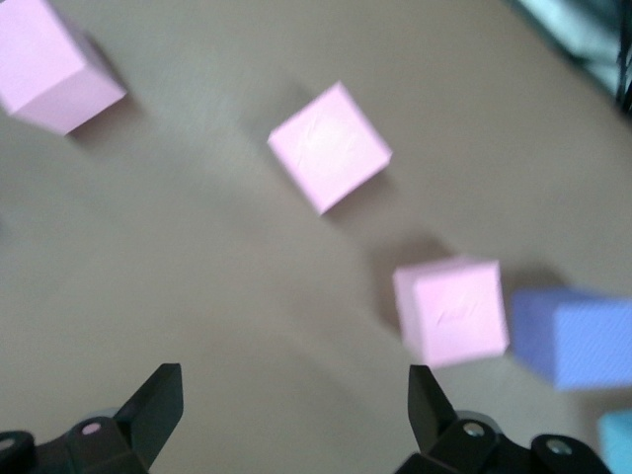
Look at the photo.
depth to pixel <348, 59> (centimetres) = 32
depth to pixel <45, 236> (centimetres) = 31
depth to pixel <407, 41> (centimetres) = 32
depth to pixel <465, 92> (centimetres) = 32
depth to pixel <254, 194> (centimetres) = 32
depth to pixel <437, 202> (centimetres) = 33
